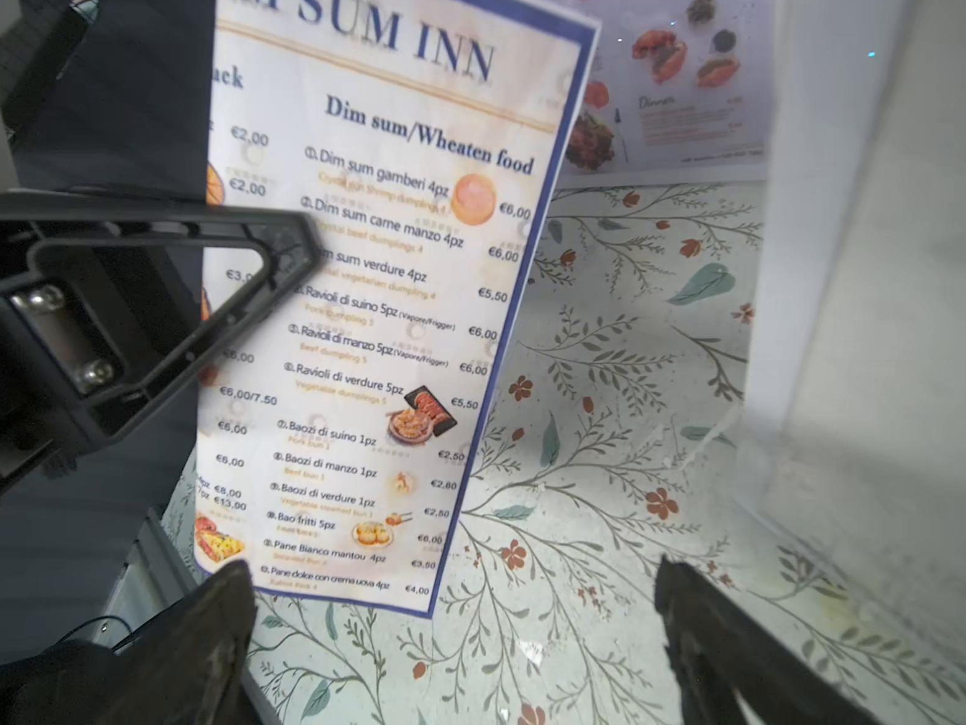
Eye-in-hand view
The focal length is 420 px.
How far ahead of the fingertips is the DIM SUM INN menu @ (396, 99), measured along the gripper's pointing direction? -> approximately 7.0 centimetres
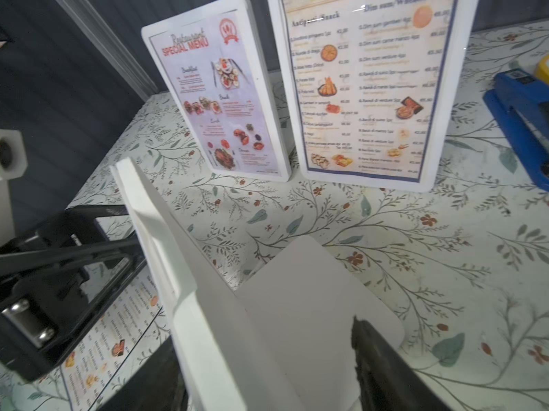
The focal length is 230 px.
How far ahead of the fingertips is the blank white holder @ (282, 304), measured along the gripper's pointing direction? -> approximately 12.4 centimetres
